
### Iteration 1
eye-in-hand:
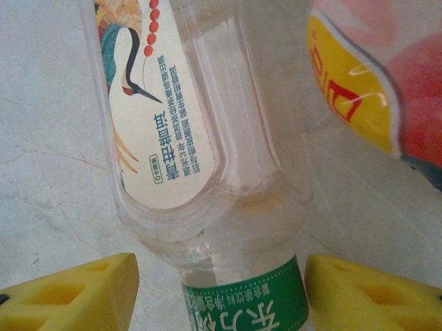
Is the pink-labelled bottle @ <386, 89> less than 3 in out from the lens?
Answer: Yes
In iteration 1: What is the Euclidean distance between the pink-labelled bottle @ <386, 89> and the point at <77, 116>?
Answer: About 6.8 in
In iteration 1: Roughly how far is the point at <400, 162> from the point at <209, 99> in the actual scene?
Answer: About 3.0 in

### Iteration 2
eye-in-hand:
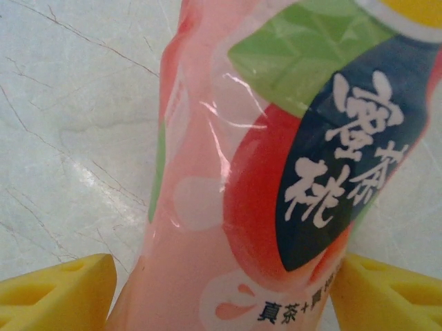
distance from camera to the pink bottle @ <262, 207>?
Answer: About 2.2 in

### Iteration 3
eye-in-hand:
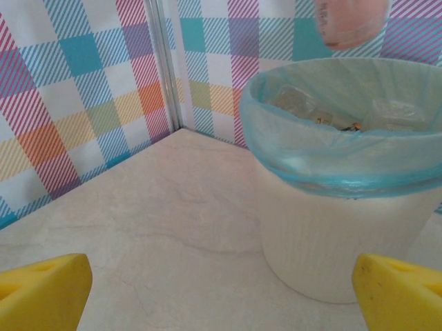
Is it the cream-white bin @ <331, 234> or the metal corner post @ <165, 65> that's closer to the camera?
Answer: The cream-white bin
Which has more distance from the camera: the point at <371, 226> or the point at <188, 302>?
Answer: The point at <188, 302>
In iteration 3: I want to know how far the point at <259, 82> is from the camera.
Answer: About 15.0 in

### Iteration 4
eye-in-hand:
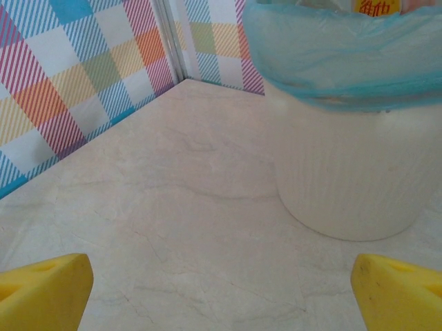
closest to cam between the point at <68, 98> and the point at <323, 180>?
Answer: The point at <323, 180>
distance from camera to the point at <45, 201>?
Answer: About 22.0 in
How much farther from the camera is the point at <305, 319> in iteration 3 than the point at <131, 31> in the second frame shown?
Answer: 11.0 in
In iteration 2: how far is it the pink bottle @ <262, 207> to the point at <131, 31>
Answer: About 3.9 in
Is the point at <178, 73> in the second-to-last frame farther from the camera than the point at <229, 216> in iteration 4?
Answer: Yes
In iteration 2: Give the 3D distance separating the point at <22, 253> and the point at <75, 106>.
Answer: About 3.1 in
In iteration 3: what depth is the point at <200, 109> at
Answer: About 35.0 in
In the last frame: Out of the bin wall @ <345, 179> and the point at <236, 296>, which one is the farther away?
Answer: The point at <236, 296>
